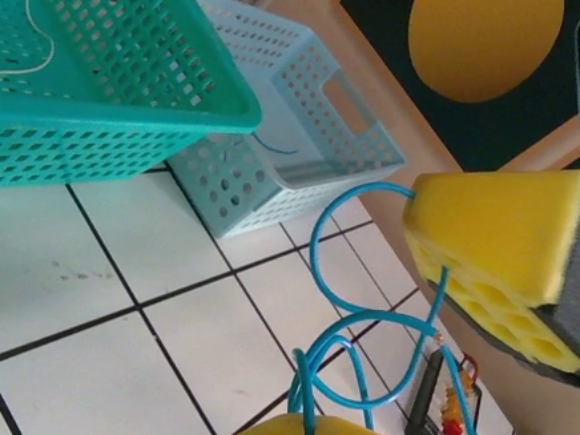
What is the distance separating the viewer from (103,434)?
26.4cm

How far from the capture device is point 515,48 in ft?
2.05

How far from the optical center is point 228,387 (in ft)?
1.12

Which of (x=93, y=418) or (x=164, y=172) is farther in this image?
(x=164, y=172)

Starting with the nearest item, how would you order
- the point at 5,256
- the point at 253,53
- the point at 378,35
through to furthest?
the point at 5,256, the point at 253,53, the point at 378,35

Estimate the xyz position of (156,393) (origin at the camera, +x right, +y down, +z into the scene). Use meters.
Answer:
(-0.078, 0.102, 0.301)

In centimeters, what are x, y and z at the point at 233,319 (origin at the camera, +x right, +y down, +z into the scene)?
(-4.1, 7.5, 38.1)

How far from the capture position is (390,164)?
24.15 inches

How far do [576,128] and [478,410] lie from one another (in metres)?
0.34

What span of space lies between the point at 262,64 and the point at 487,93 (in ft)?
0.90

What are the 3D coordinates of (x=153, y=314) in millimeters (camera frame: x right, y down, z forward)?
(-87, 62, 334)

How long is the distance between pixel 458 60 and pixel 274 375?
471 mm

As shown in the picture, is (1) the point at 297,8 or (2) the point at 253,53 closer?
(2) the point at 253,53

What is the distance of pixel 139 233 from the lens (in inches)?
14.42

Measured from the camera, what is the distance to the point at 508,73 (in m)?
0.63

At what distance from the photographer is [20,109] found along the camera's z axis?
21.0 centimetres

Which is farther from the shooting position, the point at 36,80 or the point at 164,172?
the point at 164,172

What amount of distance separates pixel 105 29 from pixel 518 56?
46.3 centimetres

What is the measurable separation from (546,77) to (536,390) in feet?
1.25

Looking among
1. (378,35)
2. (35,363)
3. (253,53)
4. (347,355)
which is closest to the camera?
(35,363)

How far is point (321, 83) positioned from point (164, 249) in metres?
0.35

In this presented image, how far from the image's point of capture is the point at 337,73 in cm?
63.8

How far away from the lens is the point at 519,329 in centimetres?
13.8
